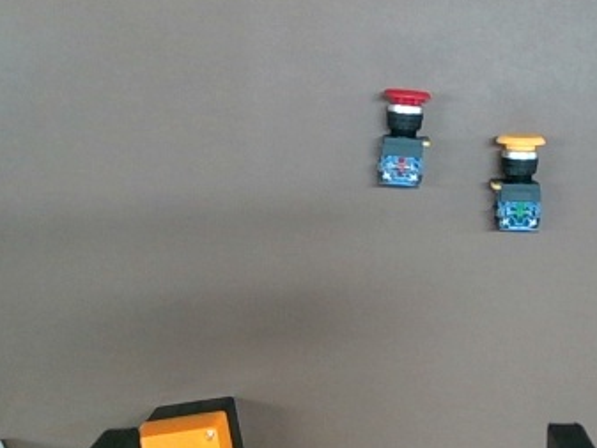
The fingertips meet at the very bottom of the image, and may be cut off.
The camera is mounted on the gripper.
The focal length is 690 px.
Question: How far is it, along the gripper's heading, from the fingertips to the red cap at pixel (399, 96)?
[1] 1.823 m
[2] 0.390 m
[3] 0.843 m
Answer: 2

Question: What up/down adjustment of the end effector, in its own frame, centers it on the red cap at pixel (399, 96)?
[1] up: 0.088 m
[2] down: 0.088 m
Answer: 1

